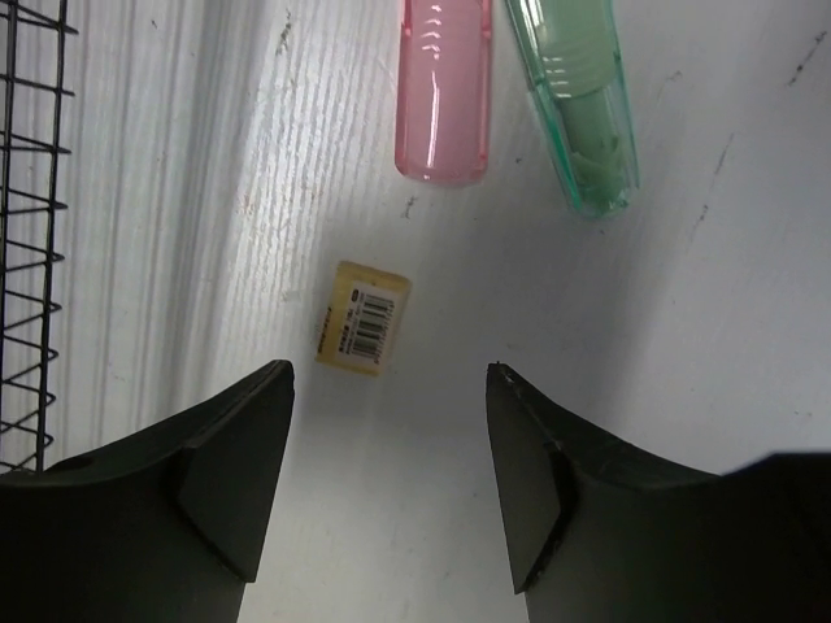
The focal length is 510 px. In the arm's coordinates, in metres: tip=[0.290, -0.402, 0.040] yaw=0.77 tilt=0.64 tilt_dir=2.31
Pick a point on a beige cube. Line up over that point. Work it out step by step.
Beige cube: pixel (364, 317)
Going straight down, the gripper lands at: (388, 355)
Offset right in the picture ≈ -0.007 m
Offset up in the picture ≈ 0.014 m
Picture right, in the arm's axes = (cos(yaw), sin(yaw)) = (cos(0.77), sin(0.77)) = (0.718, 0.696)
Picture up, in the arm's axes = (-sin(yaw), cos(yaw)) = (-0.696, 0.718)
Move = offset right × picture right + offset up × picture up = -0.007 × (0.718, 0.696) + 0.014 × (-0.696, 0.718) = (-0.015, 0.005) m
Goal = tip + move = (0.290, -0.402) + (-0.015, 0.005) = (0.275, -0.397) m
Distance to move = √((-0.015)² + 0.005²) = 0.016 m
Lined up to begin with (within 0.02 m)? 0.016 < 0.02, so yes
